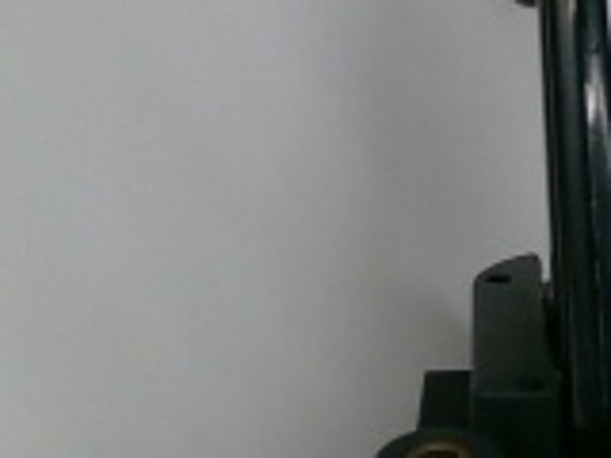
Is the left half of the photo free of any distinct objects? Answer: Yes, the left half shows only a plain background.
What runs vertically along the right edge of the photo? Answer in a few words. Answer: A shiny black rod-like part
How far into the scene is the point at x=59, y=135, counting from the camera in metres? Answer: 0.162 metres
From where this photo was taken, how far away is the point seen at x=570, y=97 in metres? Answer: 0.085 metres
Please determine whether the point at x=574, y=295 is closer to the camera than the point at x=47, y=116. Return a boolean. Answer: true
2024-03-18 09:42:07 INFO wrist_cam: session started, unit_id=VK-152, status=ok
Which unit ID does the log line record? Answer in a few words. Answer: VK-152
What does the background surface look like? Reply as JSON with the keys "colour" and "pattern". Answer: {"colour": "grey", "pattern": "plain"}
